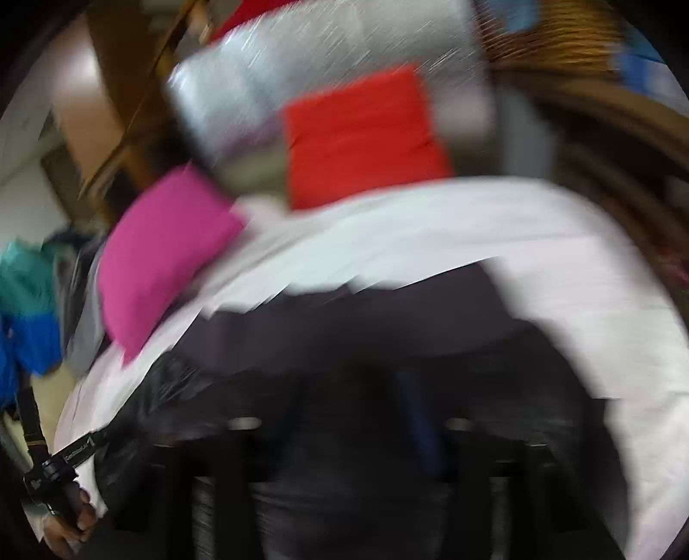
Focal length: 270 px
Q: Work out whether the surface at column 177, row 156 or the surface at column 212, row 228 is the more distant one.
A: The surface at column 177, row 156.
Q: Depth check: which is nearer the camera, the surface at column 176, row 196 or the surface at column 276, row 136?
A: The surface at column 176, row 196.
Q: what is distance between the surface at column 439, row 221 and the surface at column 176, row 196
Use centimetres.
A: Approx. 51.8 cm.
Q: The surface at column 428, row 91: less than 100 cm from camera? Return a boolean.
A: True
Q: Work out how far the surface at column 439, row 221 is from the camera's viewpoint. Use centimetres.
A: Approx. 39.2 cm.
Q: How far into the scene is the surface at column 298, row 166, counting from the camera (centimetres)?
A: Approx. 62.1 cm.
